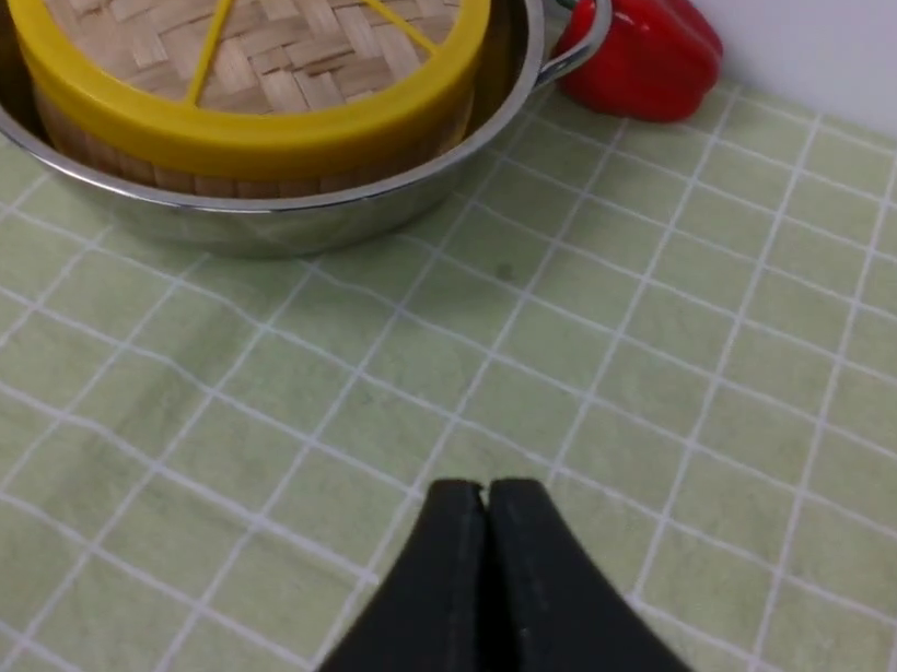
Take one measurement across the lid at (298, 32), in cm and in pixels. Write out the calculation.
Actual size ≈ 20.5 cm
Edge pixels: (19, 32), (484, 32)
Apparent size = 484 - 19 = 465 px
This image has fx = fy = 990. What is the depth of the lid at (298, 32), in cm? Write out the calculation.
Depth = focal length · actual size / apparent size = 990 · 20.5 / 465 = 43.6 cm
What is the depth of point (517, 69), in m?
0.483
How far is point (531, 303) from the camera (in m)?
0.477
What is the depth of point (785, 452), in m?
0.437
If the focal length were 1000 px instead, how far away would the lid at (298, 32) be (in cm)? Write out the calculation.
Depth = focal length · actual size / apparent size = 1000 · 20.5 / 465 = 44.1 cm
